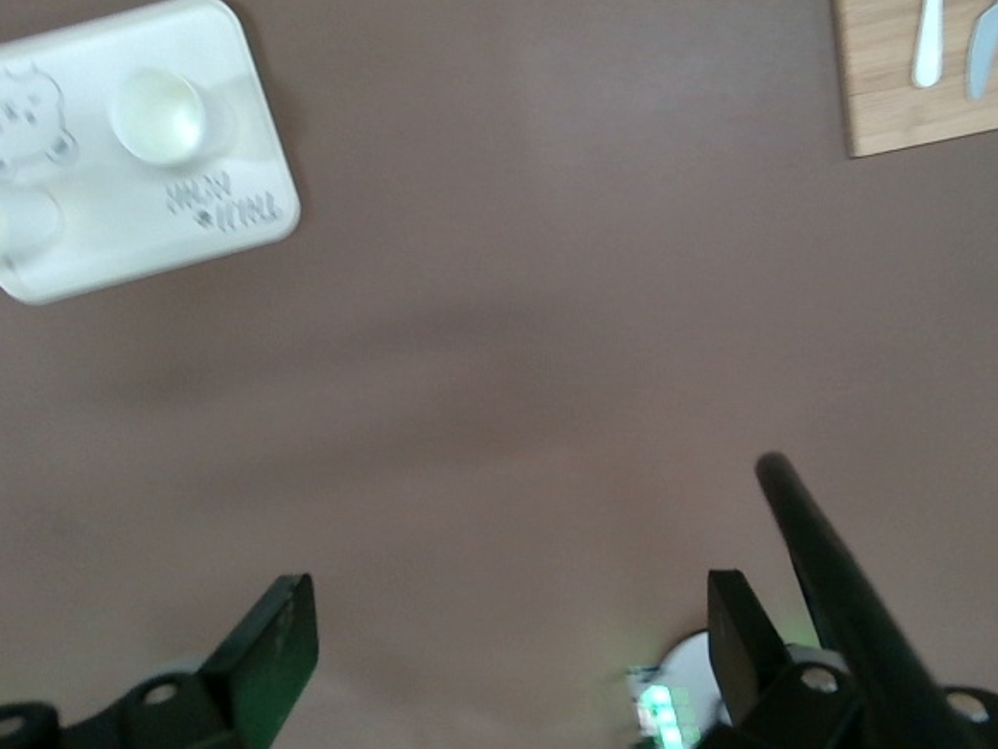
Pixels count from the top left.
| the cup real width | 9.3 cm. |
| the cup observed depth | 60.9 cm. |
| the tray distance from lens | 63.8 cm. |
